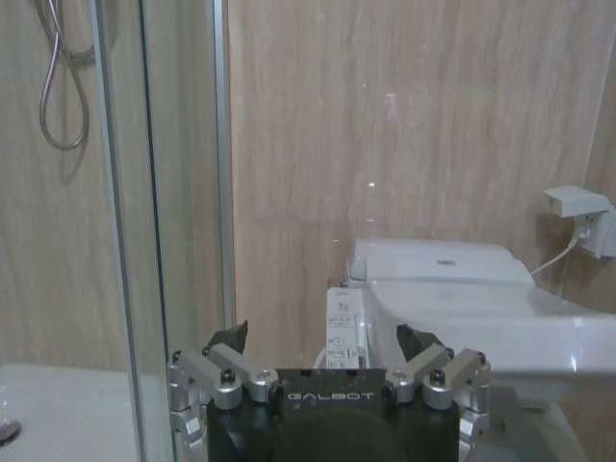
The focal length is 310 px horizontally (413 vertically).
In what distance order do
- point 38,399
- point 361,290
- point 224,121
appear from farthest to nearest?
point 38,399
point 224,121
point 361,290

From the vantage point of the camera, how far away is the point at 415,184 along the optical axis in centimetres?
93.6

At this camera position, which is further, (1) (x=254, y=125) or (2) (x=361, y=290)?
(1) (x=254, y=125)

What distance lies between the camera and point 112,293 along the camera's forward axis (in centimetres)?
104.1

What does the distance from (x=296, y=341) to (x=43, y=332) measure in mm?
884

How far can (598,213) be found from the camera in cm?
82.4

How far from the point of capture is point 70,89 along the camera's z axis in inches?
37.46

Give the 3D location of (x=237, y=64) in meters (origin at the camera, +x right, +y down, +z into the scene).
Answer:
(-0.216, -0.375, 0.925)

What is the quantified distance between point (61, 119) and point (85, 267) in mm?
356

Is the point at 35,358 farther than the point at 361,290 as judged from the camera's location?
Yes

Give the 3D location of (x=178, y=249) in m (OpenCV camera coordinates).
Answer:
(-0.286, 0.027, 0.677)

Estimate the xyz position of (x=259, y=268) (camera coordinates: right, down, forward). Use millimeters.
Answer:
(-162, 84, 995)

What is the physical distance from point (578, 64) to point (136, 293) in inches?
44.88

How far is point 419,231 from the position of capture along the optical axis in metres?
0.960

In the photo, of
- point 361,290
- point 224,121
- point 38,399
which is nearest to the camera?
point 361,290

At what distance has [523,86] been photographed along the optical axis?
0.863m

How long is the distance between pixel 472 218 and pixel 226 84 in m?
0.782

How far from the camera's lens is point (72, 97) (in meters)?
0.954

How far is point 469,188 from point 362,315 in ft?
1.615

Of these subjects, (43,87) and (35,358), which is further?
(35,358)

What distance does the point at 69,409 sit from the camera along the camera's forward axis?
1014mm

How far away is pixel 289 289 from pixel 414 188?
45.1 centimetres

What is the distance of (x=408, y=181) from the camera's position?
0.937 metres
